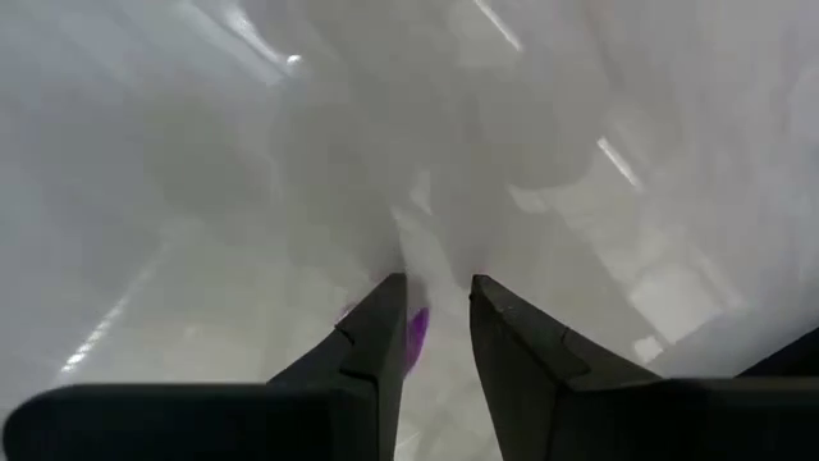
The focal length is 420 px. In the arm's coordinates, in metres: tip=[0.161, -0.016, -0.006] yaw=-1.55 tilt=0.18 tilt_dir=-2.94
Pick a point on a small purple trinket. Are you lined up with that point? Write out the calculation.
Small purple trinket: at (417, 331)
Spot straight below the gripper: (446, 289)
Gap right in the picture: about -0.007 m
Gap up in the picture: about -0.014 m
Picture right, in the arm's axes = (cos(yaw), sin(yaw)) = (cos(-1.55), sin(-1.55)) = (0.021, -1.000)
Picture up, in the arm's axes = (-sin(yaw), cos(yaw)) = (1.000, 0.021)
Move = gap right * picture right + gap up * picture up = -0.007 * (0.021, -1.000) + (-0.014) * (1.000, 0.021) = (-0.014, 0.007) m
New position = tip + move = (0.161, -0.016) + (-0.014, 0.007) = (0.147, -0.009) m
Length of the move = sqrt((-0.014)^2 + 0.007^2) = 0.016 m
Lined up (within 0.02 m)? 0.016 < 0.02, so yes
